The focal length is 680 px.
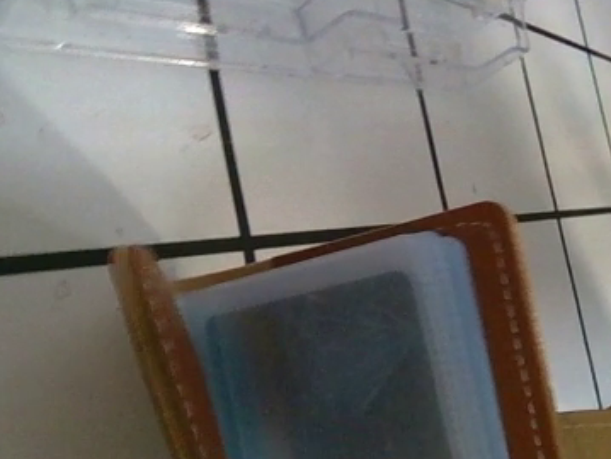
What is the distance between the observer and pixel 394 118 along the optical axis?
24.0cm

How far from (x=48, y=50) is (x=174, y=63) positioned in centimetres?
3.3

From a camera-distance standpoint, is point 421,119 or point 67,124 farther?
point 421,119

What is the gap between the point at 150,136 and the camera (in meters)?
0.17

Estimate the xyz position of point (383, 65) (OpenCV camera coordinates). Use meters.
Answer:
(0.028, -0.058, 0.241)

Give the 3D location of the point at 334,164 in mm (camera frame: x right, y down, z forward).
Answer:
(9, -20, 212)

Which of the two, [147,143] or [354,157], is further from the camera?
[354,157]

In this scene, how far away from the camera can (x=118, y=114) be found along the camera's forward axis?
0.16 meters

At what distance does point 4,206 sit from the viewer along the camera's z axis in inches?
5.42

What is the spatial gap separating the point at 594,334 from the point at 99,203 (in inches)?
10.28

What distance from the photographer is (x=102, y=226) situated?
15.2 centimetres

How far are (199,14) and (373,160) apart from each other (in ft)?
0.24

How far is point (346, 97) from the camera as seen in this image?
223mm

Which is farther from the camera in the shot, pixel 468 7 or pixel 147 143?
pixel 468 7

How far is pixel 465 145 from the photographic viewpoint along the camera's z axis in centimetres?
27.3

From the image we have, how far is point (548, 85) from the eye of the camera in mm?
348

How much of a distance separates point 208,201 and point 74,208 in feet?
0.12

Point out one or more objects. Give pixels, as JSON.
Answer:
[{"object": "blue cards", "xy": [320, 444]}]
